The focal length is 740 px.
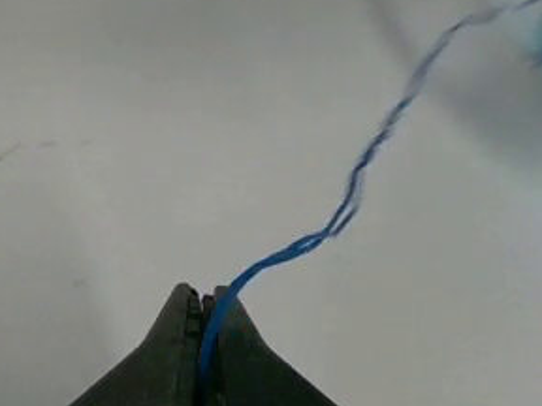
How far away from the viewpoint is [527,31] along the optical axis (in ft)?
1.703

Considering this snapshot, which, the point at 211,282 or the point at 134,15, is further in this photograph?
the point at 134,15

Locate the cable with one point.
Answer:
(362, 173)

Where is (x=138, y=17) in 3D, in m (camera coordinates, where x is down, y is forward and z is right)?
(-0.125, 0.493, -0.090)

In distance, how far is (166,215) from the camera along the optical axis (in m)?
0.427

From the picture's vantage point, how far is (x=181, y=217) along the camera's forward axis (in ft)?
1.400

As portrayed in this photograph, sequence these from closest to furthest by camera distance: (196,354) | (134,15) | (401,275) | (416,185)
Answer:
(196,354), (401,275), (416,185), (134,15)

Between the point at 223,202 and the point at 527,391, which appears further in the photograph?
the point at 223,202

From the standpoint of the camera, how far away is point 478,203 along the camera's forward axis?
451 mm

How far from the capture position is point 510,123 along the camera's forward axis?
0.481 m

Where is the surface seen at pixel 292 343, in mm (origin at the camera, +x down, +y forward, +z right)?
(75, 399, 11)

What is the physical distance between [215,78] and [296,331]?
0.174m

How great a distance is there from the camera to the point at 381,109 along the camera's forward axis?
0.477 m

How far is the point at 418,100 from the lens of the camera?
0.483 metres

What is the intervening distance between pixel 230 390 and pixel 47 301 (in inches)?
12.90

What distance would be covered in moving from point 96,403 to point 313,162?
37.4cm

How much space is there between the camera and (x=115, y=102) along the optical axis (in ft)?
1.508

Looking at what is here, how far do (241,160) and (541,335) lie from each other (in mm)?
194
